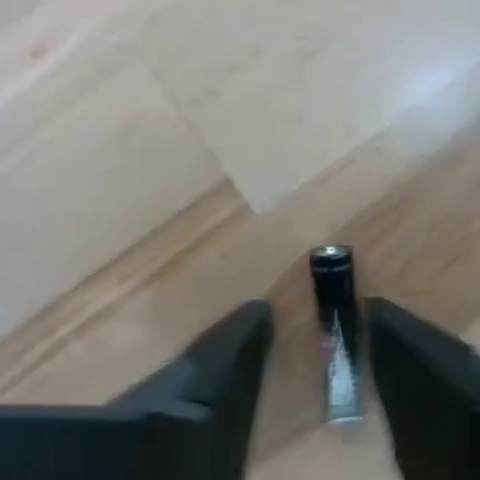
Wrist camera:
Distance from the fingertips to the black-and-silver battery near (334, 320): 0.012 m.
